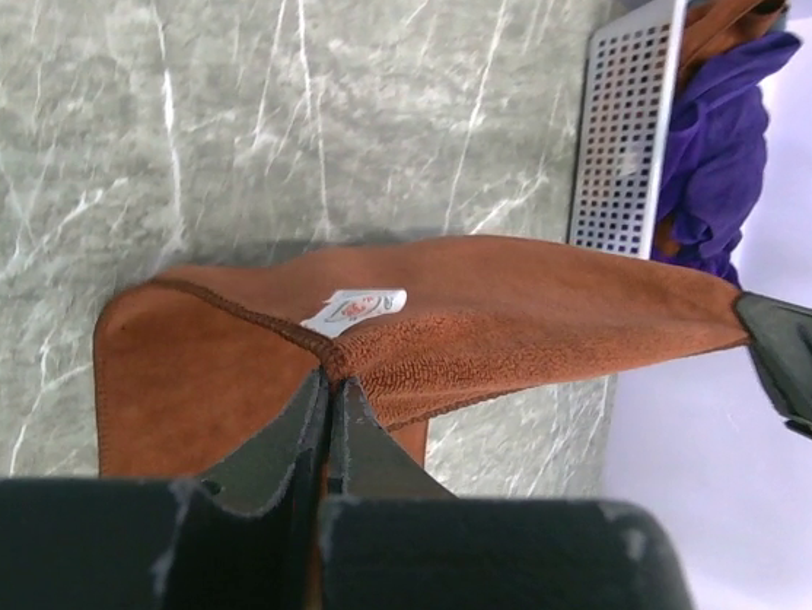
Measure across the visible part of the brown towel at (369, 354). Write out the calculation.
Physical size ~ 37.2 cm
Edges: (96, 377), (738, 323)
Size in the image = sqrt((738 - 96)**2 + (377 - 323)**2) = 644 px
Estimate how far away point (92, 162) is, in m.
0.31
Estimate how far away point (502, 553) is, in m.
0.03
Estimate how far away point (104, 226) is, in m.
0.32
